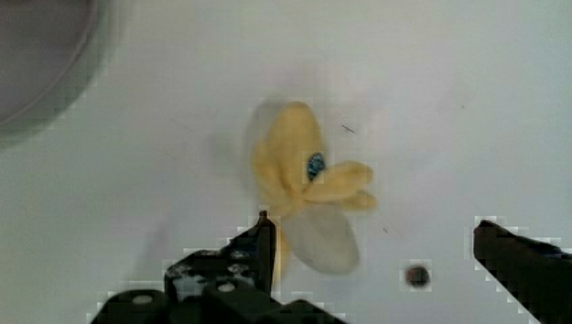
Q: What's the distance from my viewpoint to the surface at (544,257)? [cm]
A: ~12.7 cm
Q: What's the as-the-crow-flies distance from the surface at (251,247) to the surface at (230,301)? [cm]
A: ~3.3 cm
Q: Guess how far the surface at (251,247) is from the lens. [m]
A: ~0.129 m
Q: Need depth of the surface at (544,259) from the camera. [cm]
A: ~12.5 cm
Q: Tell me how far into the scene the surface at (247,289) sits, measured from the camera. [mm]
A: ~102 mm
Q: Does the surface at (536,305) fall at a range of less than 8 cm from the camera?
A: no
